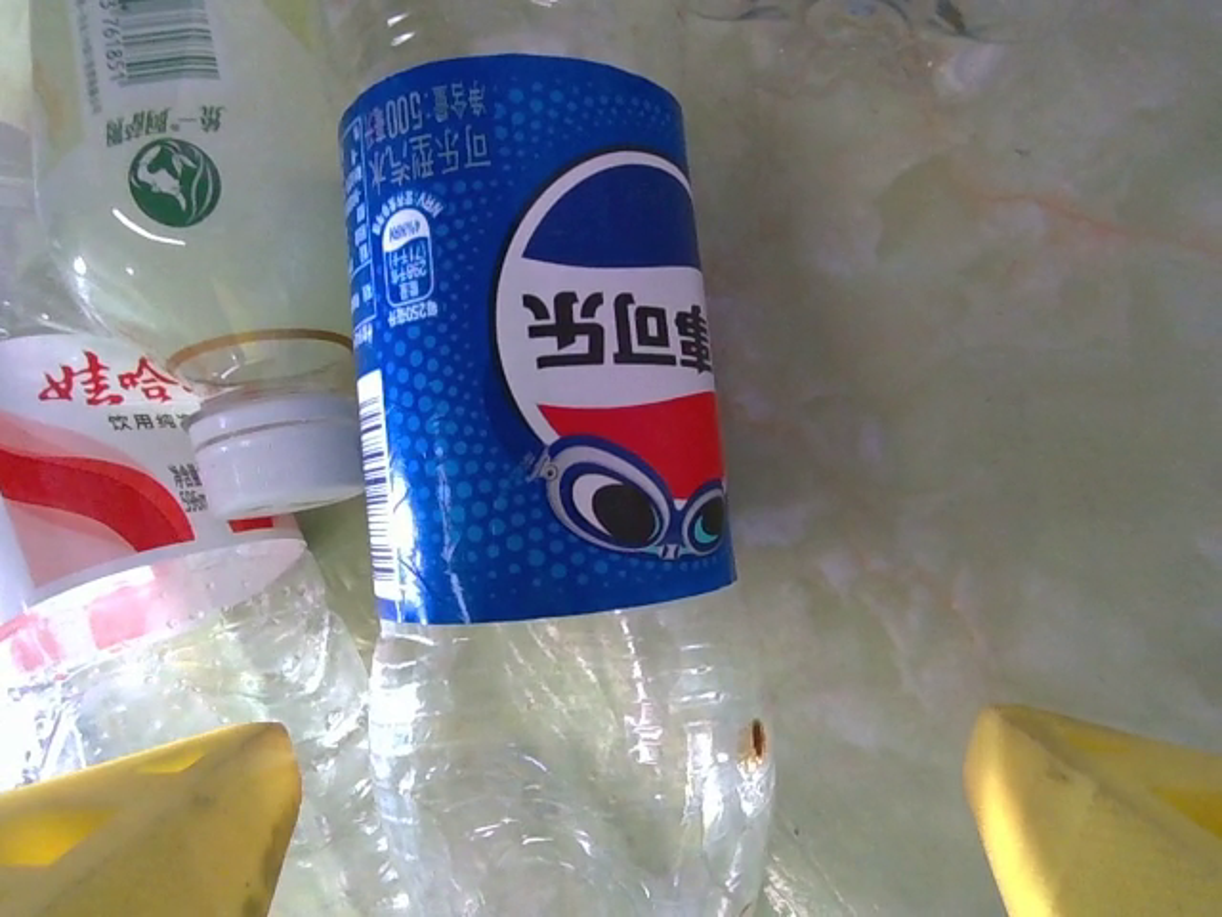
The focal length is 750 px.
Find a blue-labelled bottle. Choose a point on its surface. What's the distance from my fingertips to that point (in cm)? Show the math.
Where the fingertips would meet: pixel (630, 751), depth ≈ 9.3 cm
Blue-labelled bottle: pixel (464, 148), depth ≈ 9.9 cm
Ahead = object depth - fingertip depth = 9.9 - 9.3 = 0.6 cm
Right of the fingertips ≈ -2.2 cm
Down from the fingertips ≈ -7.8 cm
Straight-line distance = √(ahead² + right² + down²) = √(0.6² + (-2.2)² + (-7.8)²) = 8.1 cm
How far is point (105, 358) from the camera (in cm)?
13.9
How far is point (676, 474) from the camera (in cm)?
10.5
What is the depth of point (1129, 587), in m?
0.124
